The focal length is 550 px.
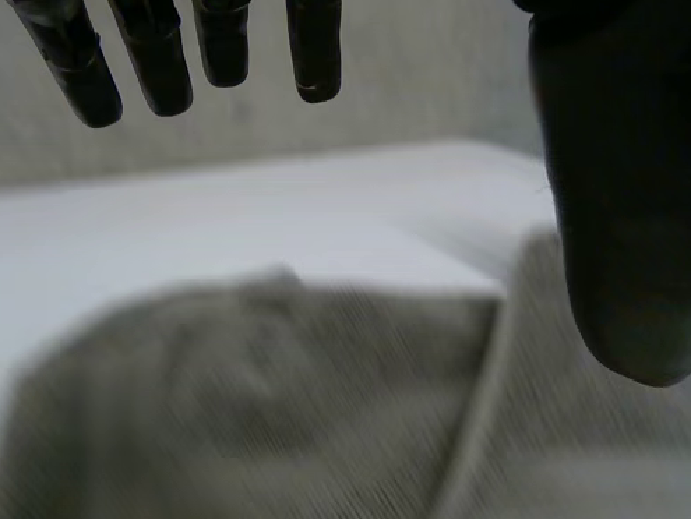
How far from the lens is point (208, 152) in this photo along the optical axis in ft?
2.350

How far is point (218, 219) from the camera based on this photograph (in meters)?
0.574

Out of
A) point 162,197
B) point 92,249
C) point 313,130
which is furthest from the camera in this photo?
point 313,130

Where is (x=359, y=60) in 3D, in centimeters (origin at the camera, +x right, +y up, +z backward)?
(2.0, 28.8, -79.5)

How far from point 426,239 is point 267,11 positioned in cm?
36.9

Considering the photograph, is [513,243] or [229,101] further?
[229,101]

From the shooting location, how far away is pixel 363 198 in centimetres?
65.3

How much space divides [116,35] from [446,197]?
16.56 inches

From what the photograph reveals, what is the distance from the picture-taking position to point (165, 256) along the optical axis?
495 millimetres

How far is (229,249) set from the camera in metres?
0.513

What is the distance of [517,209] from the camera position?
2.125 feet

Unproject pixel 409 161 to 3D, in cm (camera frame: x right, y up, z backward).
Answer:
(9.6, 14.8, -82.6)

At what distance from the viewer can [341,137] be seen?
83.0 cm

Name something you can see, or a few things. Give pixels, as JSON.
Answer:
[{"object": "towel", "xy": [288, 452]}]

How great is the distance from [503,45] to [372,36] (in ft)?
0.935

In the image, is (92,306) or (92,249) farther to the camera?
(92,249)

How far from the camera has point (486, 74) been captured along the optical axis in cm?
95.2

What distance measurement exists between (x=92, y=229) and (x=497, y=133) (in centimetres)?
75.9
